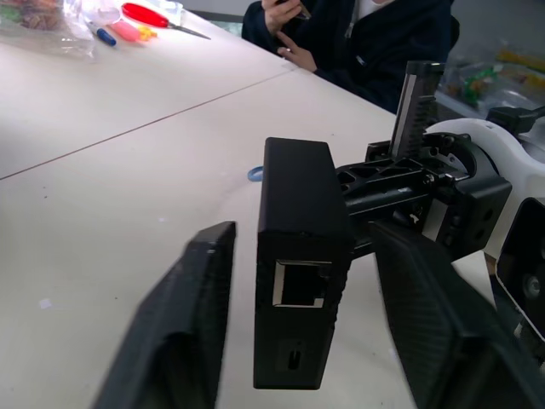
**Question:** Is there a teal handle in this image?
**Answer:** nope

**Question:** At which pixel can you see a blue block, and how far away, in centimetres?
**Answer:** no blue block visible

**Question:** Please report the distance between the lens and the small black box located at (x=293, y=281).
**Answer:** 8.6 cm

